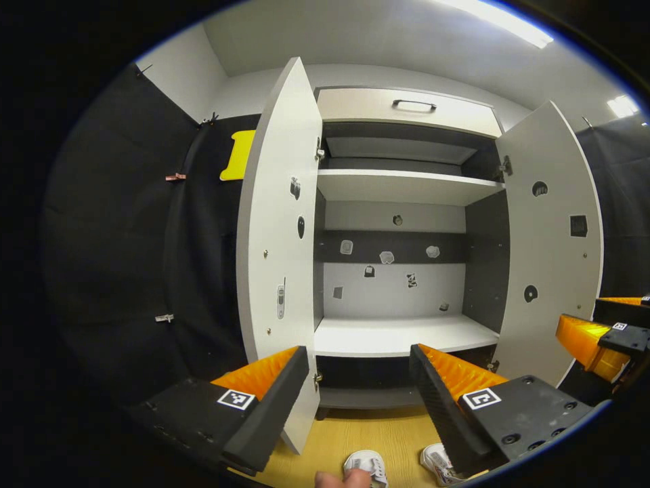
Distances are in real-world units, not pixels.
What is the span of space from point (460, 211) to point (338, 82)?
40.51 inches

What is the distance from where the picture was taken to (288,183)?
295 mm

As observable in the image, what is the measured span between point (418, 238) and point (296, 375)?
669 millimetres

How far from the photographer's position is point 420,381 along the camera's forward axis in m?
0.101

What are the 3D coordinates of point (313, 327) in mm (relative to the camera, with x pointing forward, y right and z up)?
(446, -31, -208)

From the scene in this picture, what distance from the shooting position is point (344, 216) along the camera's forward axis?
728 mm

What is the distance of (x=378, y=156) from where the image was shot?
67.9cm

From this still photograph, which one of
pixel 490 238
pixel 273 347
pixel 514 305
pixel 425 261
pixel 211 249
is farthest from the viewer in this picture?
pixel 211 249

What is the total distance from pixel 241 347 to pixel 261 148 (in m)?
0.957

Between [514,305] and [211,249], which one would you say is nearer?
[514,305]

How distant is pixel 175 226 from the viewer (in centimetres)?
82.3

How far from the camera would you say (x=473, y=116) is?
1.264 feet

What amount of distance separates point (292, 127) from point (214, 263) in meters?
0.771

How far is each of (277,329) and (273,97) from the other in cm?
33.3

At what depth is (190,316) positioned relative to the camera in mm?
812

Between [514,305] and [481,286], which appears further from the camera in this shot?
[481,286]

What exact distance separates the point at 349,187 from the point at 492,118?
493 millimetres

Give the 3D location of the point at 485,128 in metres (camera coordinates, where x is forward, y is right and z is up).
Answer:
(0.378, 0.407, 0.359)

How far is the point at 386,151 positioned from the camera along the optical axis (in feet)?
2.065

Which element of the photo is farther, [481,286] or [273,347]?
[481,286]

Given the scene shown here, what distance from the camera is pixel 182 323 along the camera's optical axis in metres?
0.793

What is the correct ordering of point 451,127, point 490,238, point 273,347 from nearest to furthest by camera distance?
point 273,347 → point 451,127 → point 490,238

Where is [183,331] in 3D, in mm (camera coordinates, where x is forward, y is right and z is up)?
(787, -690, -455)
